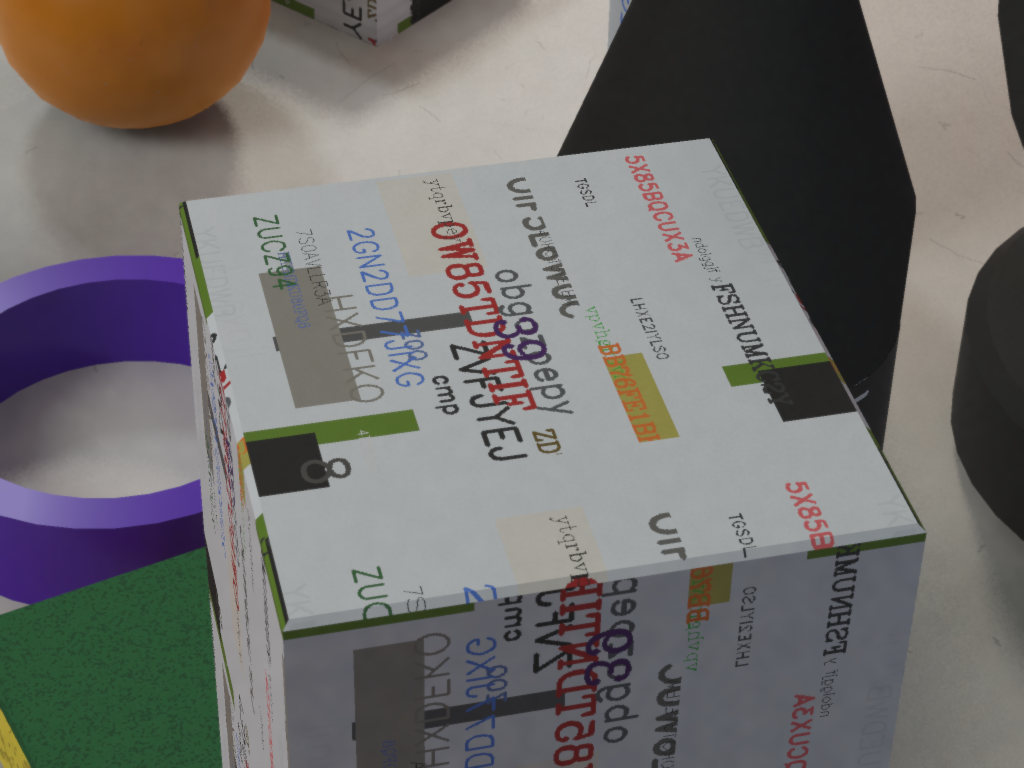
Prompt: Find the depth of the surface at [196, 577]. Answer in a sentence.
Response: The camera is separated from the surface at [196, 577] by 504mm.

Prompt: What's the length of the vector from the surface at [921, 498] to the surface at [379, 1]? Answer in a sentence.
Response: The surface at [379, 1] lies at a distance from the surface at [921, 498] of about 224mm.

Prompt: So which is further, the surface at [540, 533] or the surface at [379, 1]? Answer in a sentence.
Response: Looking at the surface at [540, 533] and the surface at [379, 1], the one further back is the surface at [379, 1].

